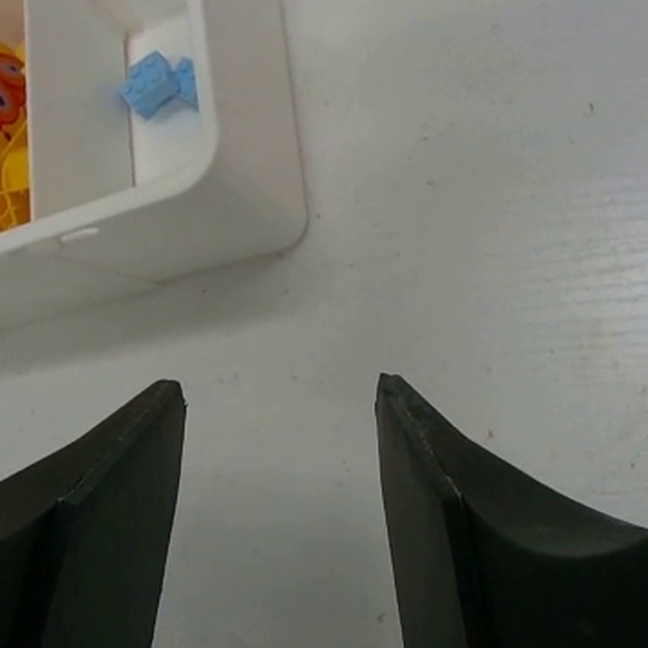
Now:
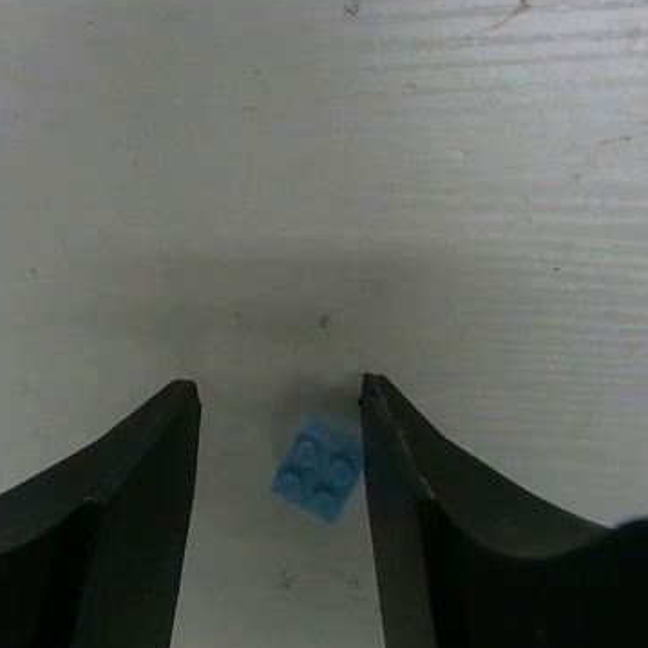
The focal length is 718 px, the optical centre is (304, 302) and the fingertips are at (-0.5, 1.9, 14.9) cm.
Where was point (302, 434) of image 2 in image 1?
out of view
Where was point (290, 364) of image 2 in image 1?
[365, 643]
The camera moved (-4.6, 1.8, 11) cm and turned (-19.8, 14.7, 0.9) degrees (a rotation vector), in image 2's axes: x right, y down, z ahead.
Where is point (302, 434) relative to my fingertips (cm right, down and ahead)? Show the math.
Same point in image 1: out of view, so can't triangulate
Depth by eye ≈ 14.8 cm
Right of the camera = (x - centre x) × depth / focal length = (302 - 304) × 14.8 / 718 = 0.0 cm
Down from the camera = (y - centre y) × depth / focal length = (434 - 302) × 14.8 / 718 = 2.7 cm
From the fingertips = (right, down, depth) - fingertips = (0.0, 2.7, 14.8) - (-0.5, 1.9, 14.9) = (0.5, 0.8, -0.1) cm
Between the fingers? yes
